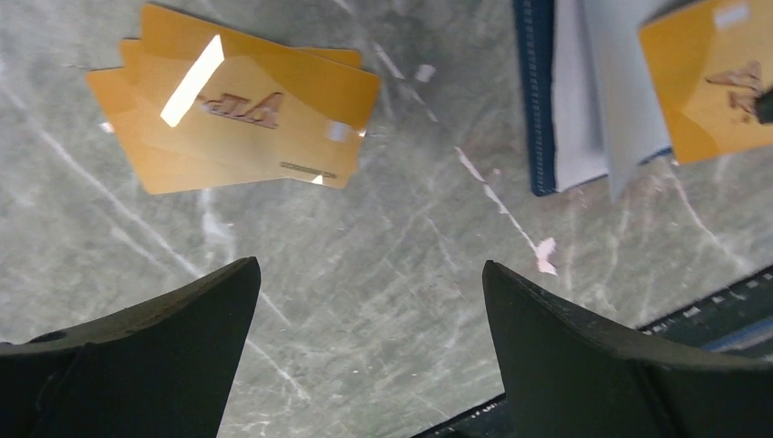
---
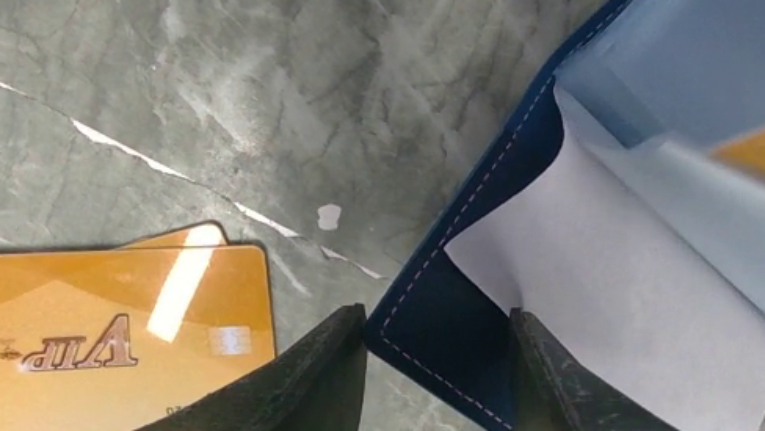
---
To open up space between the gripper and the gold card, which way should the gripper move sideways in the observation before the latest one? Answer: right
